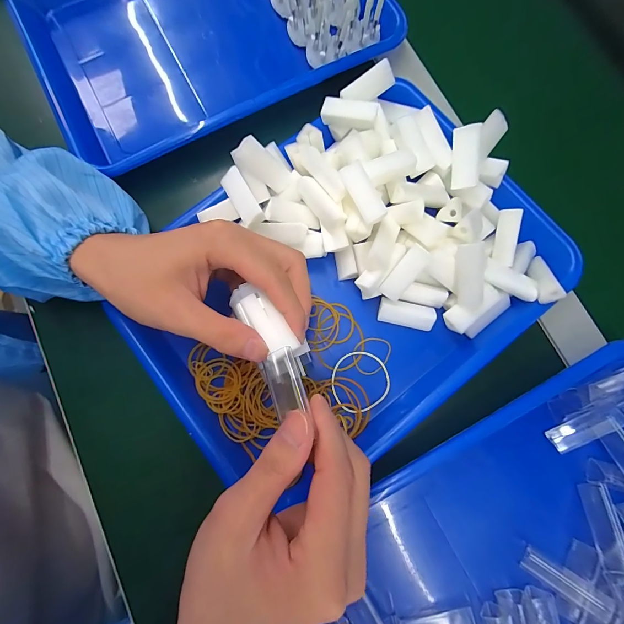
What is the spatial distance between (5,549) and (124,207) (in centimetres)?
27.2

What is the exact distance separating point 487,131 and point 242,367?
0.28 metres

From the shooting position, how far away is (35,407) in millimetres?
343

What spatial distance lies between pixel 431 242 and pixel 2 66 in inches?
25.21

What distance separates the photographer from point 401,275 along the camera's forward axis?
26.3 centimetres

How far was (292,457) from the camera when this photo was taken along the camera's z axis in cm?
15.8

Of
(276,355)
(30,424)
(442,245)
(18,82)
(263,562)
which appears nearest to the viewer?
(263,562)

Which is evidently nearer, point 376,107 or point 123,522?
point 376,107

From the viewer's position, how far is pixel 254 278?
0.656 ft

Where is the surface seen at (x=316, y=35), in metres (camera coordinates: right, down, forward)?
(0.004, -0.257, 0.312)

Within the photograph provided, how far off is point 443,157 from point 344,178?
86 millimetres

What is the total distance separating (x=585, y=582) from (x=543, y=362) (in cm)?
15.5

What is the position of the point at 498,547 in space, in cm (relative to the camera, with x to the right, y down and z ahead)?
(14.2, 18.0, 25.7)

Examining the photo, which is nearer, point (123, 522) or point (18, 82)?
point (123, 522)

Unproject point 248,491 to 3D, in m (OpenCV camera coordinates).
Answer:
(-0.030, 0.085, 0.158)

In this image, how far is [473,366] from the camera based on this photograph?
0.849 ft

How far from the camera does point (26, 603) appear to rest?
9.94 inches

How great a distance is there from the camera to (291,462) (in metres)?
0.16

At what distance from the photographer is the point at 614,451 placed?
0.27 metres

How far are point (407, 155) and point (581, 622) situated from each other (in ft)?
1.14

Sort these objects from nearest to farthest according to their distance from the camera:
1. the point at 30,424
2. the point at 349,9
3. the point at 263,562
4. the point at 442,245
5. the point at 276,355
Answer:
the point at 263,562, the point at 276,355, the point at 442,245, the point at 349,9, the point at 30,424

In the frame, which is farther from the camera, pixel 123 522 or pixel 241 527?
pixel 123 522

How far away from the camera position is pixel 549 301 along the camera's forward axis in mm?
256
